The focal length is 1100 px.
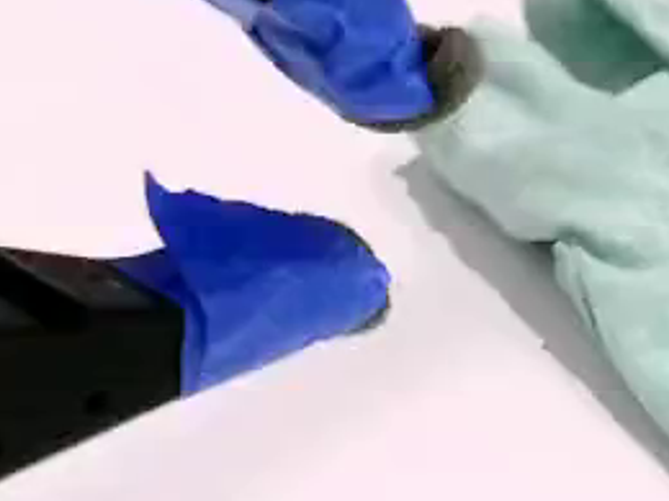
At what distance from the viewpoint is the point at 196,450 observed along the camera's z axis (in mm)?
178

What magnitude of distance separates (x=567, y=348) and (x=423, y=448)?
0.103 feet

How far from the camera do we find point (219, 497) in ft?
0.544

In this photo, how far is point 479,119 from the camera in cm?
22.2

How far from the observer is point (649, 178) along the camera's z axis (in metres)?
0.186

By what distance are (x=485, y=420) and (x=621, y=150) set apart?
6.6cm

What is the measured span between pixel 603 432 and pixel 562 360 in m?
0.021

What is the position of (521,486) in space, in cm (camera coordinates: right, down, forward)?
(2.5, 3.6, 14.8)

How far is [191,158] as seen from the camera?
0.306m

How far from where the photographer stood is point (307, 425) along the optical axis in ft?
0.577

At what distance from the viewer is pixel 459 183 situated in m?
0.216

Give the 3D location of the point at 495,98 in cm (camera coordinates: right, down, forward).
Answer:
(3.3, -3.5, 22.7)

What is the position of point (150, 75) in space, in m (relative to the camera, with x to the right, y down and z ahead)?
(-0.062, -0.066, 0.397)

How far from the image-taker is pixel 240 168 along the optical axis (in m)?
0.292

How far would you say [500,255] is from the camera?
0.688 feet

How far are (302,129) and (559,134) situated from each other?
0.113 m
